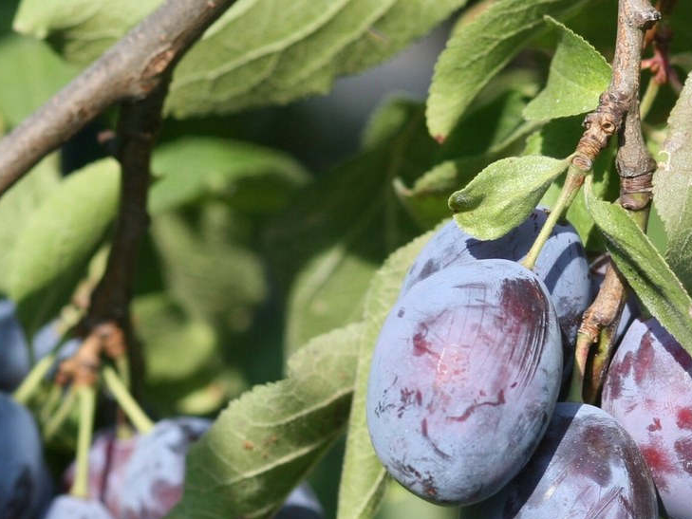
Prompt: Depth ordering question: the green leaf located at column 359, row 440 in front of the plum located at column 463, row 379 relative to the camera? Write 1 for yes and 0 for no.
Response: 0

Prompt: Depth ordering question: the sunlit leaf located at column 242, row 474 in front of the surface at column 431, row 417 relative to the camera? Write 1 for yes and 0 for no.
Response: 0

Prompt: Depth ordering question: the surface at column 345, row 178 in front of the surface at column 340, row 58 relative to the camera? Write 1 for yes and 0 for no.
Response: 0

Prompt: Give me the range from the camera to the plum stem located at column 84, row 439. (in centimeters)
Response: 37.6

